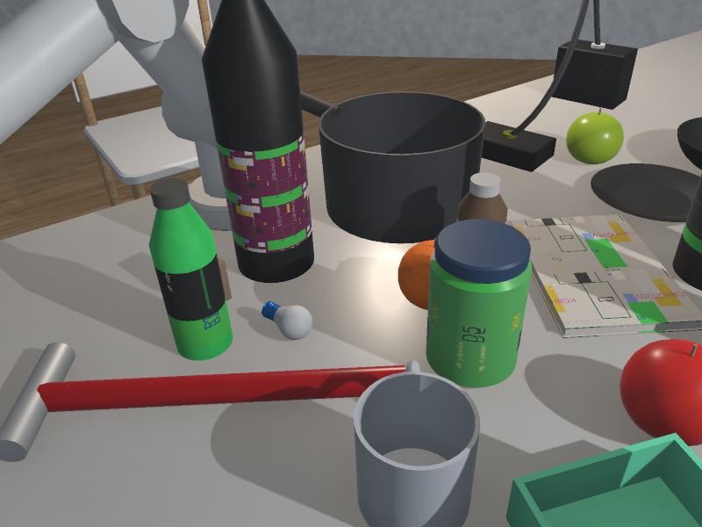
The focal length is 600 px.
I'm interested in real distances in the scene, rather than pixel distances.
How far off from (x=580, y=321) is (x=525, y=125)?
0.38 metres

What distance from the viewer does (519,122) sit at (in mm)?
1000

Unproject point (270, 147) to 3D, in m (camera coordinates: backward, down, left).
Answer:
(-0.569, -0.110, 0.076)

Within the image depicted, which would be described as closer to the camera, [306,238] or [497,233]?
[497,233]

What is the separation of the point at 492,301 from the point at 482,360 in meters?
0.06

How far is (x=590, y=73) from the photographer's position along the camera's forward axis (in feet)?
3.37

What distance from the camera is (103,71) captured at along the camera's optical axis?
1.65 meters

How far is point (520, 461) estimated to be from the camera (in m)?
0.46

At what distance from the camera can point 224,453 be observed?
18.67 inches

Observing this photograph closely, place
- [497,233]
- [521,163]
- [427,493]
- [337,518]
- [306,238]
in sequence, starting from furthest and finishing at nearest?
[521,163] > [306,238] > [497,233] > [337,518] > [427,493]

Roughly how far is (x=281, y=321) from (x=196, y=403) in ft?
0.35

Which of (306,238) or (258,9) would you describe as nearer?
(258,9)

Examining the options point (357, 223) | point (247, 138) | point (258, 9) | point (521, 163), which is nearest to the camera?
point (258, 9)

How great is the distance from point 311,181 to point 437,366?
0.41 m

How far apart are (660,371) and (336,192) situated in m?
0.41

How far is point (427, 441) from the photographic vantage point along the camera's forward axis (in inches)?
18.05

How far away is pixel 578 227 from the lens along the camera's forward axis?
27.76 inches

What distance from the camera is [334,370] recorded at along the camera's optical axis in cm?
51.0

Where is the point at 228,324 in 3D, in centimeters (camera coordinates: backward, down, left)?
(-56.8, 5.8, 11.6)

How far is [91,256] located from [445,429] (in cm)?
48.5

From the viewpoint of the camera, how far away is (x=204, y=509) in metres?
0.43

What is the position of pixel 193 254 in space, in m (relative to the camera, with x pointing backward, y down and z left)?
(-0.499, -0.008, 0.131)
